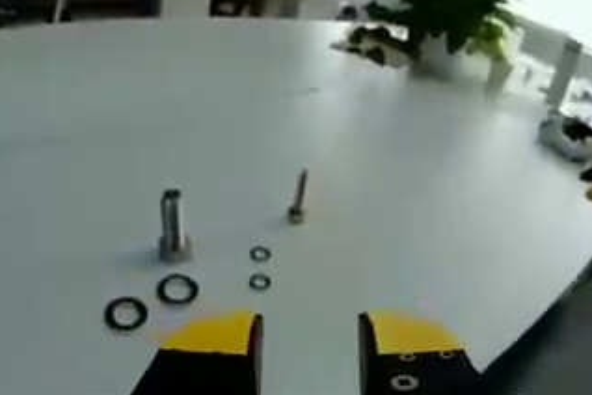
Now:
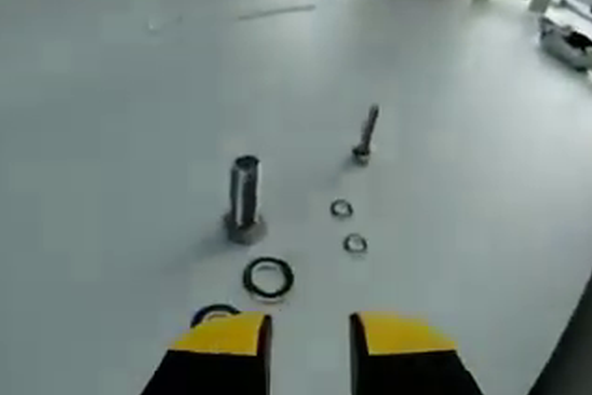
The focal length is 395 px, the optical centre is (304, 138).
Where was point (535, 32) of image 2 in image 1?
[536, 123]
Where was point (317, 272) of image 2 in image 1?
[219, 294]
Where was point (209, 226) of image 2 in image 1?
[149, 244]
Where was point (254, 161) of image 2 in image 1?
[177, 194]
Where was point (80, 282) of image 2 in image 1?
[44, 261]
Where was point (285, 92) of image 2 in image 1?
[254, 157]
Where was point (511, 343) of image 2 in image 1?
hidden
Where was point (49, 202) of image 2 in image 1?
[41, 204]
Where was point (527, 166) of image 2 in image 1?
[469, 245]
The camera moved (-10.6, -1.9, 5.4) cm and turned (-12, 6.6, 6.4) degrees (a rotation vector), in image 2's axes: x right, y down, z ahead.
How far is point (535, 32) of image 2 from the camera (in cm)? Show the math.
Match in image 1: (536, 123)
Lens distortion: too large to triangulate
Depth ~ 84.3 cm
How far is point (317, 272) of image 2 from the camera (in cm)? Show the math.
Match in image 1: (219, 294)
Lens distortion: too large to triangulate
Depth ~ 26.6 cm
